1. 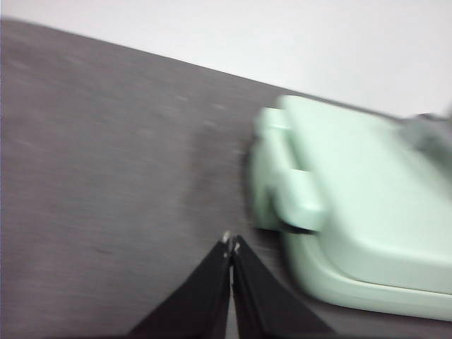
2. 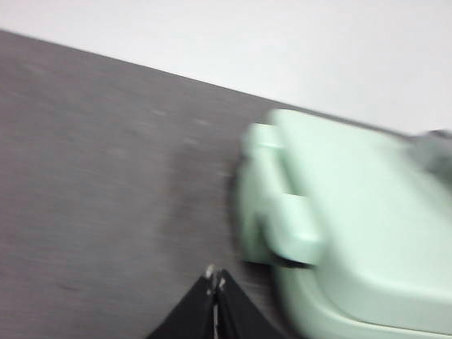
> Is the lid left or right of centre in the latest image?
right
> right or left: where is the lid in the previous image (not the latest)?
right
